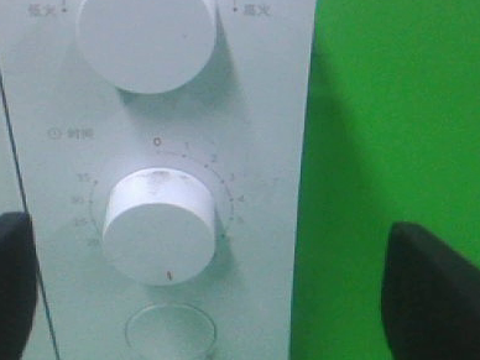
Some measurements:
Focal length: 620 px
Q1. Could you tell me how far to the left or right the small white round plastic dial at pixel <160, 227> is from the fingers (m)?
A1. 0.016 m to the left.

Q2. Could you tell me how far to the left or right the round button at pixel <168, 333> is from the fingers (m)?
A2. 0.016 m to the left.

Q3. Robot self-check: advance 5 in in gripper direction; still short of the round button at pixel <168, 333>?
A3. No.

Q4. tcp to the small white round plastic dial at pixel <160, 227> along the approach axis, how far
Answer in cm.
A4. 6.4 cm.

